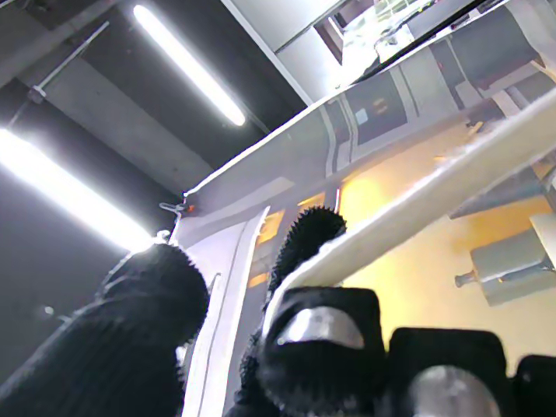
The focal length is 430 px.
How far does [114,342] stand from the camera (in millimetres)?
89

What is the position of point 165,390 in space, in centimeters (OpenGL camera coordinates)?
(-2.2, -3.7, -8.7)

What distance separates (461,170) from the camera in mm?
114

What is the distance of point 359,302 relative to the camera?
99 millimetres

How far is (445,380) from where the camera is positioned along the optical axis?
3.08 inches

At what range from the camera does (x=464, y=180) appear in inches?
4.49

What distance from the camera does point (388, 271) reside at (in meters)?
0.512

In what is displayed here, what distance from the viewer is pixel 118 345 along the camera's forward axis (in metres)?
0.088

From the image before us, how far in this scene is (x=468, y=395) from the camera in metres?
0.075

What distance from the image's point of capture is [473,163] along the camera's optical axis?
0.113 m
